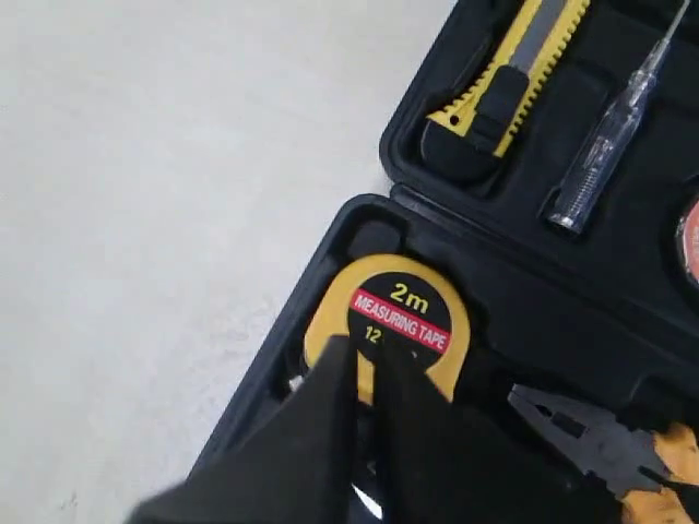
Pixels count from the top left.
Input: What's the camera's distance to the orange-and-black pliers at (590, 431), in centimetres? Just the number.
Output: 20.6
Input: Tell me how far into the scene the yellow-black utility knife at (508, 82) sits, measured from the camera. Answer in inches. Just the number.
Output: 8.8
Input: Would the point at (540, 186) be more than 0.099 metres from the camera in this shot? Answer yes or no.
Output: yes
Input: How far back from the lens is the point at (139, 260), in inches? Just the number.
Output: 10.3
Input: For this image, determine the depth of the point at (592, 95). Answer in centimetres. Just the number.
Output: 22.7
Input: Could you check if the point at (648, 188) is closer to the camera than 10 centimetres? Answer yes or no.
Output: no
